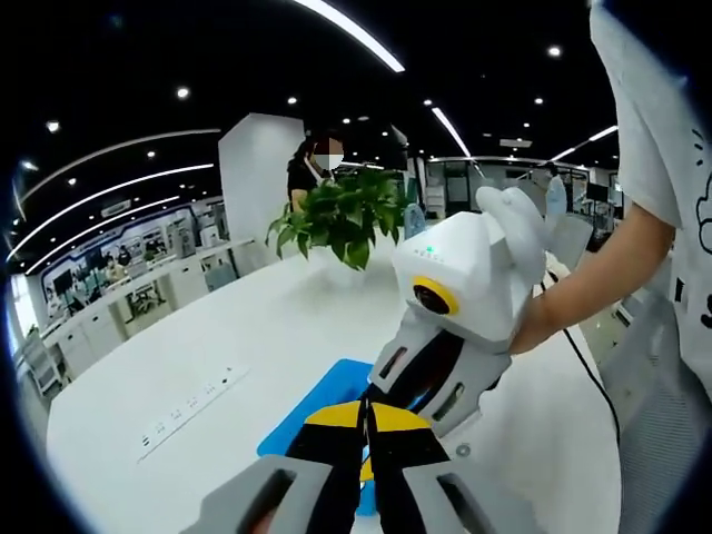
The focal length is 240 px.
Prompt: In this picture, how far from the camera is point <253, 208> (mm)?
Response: about 2657 millimeters

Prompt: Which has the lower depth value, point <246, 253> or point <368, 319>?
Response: point <368, 319>

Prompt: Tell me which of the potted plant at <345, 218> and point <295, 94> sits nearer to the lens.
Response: the potted plant at <345, 218>

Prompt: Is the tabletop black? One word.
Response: No

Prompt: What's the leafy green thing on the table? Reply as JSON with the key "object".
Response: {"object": "potted plant"}

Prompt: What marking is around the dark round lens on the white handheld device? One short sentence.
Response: It has a yellow ring around it.

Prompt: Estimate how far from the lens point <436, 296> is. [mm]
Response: about 112 millimeters

